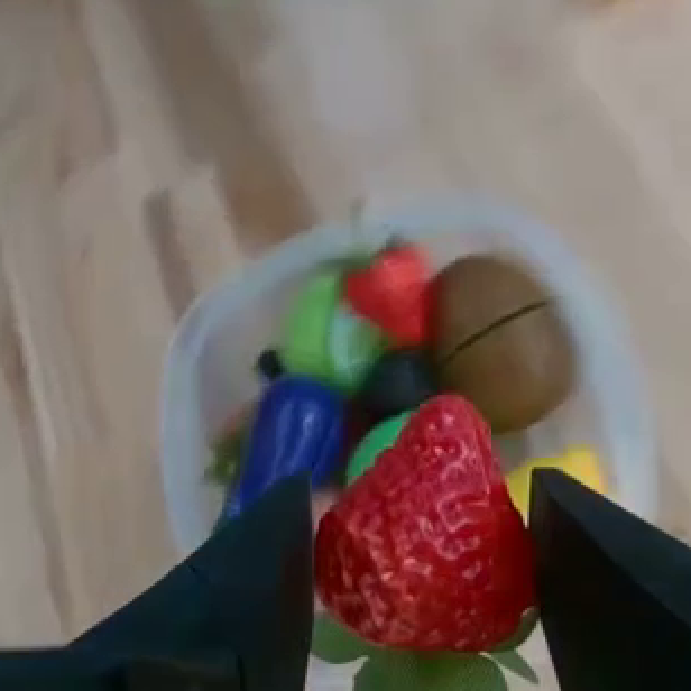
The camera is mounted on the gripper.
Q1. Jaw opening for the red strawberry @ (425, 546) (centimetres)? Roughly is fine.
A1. 3 centimeters

